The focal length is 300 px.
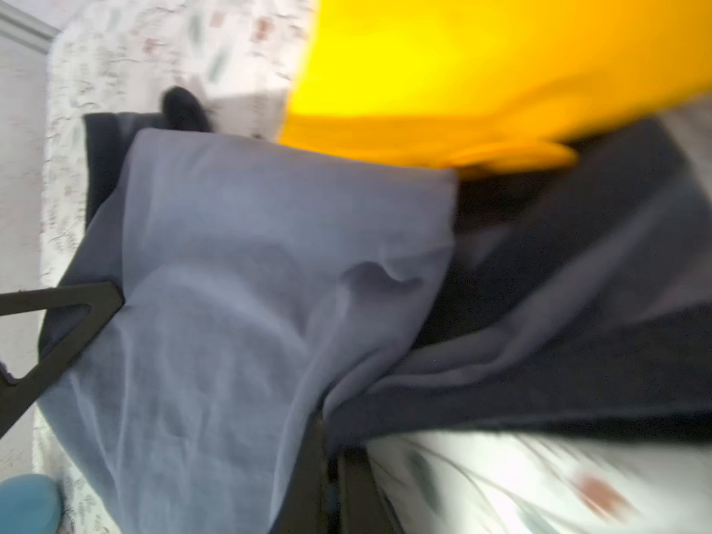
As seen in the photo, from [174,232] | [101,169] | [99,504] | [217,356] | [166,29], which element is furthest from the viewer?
[99,504]

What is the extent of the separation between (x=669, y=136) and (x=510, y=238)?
44 millimetres

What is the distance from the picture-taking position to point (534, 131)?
0.323 feet

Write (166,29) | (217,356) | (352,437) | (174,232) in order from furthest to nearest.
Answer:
(166,29) → (174,232) → (217,356) → (352,437)

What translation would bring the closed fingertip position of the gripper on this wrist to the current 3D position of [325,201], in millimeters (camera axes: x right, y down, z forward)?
(-5, -72, 14)

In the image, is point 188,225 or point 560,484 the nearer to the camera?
point 560,484

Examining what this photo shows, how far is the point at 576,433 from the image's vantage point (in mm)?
101

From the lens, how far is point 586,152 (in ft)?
0.314

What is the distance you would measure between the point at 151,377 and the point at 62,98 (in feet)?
1.408

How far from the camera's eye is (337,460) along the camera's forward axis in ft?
0.253

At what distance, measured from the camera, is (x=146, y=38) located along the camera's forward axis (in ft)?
0.793

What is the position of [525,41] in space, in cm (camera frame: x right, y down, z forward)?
(5.2, -6.5, 9.5)

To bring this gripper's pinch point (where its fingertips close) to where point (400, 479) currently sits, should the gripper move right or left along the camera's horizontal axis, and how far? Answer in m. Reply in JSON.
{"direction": "right", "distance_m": 0.025}

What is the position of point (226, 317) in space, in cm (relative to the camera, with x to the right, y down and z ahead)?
(-5.8, 2.1, 12.8)

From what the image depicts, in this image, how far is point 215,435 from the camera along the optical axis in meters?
0.126

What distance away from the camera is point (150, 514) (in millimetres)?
134

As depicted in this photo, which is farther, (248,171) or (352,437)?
(248,171)

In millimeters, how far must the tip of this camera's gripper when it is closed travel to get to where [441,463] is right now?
52

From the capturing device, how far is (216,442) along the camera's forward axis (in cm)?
12.6

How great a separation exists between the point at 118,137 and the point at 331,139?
0.155 metres

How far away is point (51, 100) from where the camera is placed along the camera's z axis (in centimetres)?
37.6

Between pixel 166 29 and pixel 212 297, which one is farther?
pixel 166 29

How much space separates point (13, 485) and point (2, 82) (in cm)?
50.0

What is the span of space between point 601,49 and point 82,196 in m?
0.443

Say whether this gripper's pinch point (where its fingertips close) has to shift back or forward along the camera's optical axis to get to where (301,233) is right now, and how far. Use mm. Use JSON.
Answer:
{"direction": "forward", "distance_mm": 19}

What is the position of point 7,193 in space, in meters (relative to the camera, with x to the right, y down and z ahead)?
(-0.523, -0.102, 0.403)

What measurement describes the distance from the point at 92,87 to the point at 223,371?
1.205 feet
